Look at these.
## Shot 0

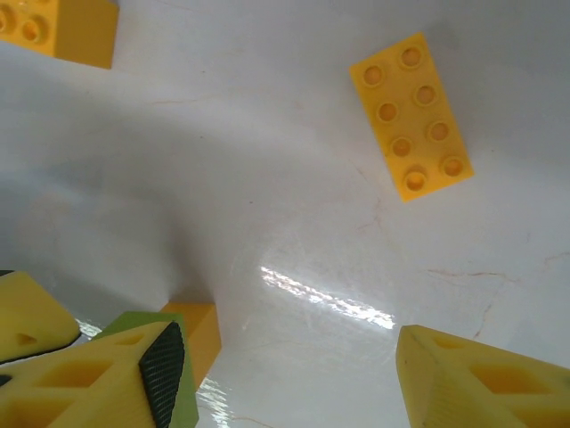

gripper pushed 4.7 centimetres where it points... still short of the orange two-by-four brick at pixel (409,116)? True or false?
True
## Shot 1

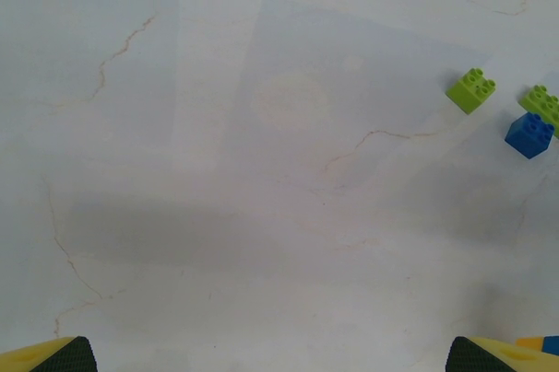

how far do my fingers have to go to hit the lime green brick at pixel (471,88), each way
19.4 centimetres to the right, then 3.7 centimetres up, then 29.5 centimetres forward
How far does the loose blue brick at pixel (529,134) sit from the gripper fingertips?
36.9 centimetres
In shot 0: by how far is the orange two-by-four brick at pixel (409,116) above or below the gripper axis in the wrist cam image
4.3 centimetres up
